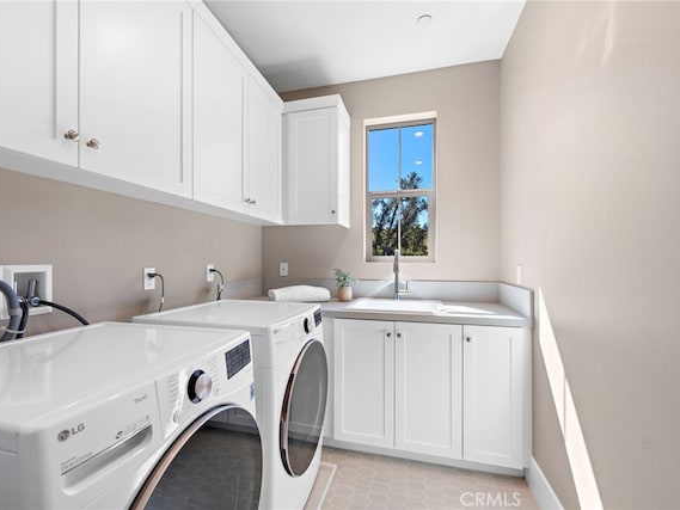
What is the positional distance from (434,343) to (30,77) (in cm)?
190

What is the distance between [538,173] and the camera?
165cm

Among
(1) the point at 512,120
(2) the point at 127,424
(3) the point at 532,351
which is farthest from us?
(1) the point at 512,120

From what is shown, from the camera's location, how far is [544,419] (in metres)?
1.57

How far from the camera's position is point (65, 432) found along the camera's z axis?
44 cm

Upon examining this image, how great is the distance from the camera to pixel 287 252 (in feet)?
8.68

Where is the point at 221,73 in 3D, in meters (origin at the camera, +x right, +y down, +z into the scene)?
(-0.58, -0.88, 1.53)

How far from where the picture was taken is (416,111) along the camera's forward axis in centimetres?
245

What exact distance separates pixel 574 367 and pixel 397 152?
1.87 metres

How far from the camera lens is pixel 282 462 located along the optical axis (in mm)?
1171

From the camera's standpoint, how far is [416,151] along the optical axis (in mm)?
2551

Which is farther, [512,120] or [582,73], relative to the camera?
[512,120]

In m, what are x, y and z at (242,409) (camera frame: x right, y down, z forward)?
(-0.28, 0.43, 0.89)

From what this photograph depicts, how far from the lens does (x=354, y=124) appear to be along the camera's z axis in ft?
8.42

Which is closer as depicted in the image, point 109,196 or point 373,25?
point 109,196

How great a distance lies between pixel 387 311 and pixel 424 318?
216mm

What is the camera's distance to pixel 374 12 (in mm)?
1788

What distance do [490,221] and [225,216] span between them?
1823 mm

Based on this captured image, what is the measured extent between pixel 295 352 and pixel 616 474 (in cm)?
107

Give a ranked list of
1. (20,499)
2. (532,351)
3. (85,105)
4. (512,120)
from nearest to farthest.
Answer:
(20,499), (85,105), (532,351), (512,120)

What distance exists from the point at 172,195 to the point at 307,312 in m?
0.74

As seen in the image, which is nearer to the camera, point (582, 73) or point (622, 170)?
point (622, 170)

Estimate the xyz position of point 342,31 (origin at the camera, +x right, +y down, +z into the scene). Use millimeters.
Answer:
(10, -1338, 1927)
